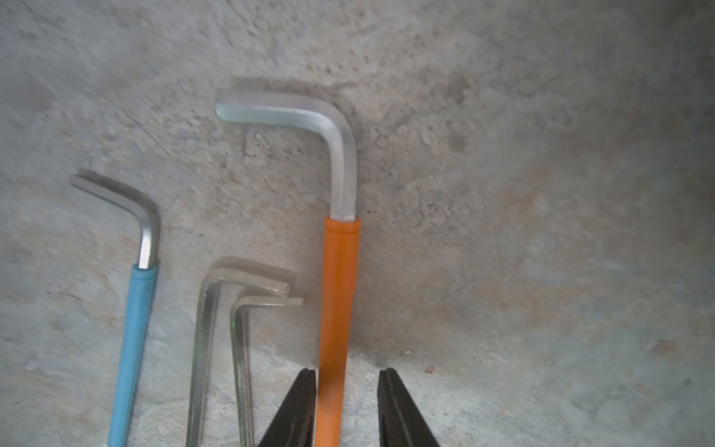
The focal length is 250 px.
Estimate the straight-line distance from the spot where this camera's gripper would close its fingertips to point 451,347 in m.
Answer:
0.040

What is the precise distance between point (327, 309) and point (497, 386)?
0.258ft

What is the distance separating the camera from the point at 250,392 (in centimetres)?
10.9

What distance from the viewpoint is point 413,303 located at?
0.093 metres

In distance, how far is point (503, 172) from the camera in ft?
0.254

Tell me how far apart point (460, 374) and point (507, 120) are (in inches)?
3.51

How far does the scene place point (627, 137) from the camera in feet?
0.239

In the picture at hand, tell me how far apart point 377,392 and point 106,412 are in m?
0.127

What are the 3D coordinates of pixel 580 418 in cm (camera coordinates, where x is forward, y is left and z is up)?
(10.6, -9.9, -7.4)

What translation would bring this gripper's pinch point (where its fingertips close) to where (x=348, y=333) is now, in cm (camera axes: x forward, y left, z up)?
(-0.5, 0.1, 1.6)

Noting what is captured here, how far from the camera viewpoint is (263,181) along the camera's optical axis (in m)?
0.081

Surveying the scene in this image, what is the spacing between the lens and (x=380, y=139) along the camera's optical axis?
7.6 centimetres

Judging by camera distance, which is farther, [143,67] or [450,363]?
[450,363]

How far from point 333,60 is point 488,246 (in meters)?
0.073

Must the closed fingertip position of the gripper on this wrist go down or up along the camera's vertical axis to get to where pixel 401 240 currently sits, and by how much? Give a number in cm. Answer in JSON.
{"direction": "up", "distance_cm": 4.8}

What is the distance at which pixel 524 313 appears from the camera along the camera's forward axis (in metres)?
0.092

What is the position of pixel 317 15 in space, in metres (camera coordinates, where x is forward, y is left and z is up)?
(0.067, 0.008, 0.054)

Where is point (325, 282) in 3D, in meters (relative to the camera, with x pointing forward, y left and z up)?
(0.085, 0.008, -0.016)

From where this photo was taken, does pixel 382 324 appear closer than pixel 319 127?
No

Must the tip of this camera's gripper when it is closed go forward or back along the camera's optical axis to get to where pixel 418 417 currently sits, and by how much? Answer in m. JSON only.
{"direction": "back", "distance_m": 0.027}

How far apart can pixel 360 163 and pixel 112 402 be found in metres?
0.150

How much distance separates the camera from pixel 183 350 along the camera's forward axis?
103 mm

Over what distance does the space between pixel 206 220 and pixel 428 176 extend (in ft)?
0.246

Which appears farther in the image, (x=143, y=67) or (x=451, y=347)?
(x=451, y=347)

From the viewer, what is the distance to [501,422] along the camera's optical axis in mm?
109
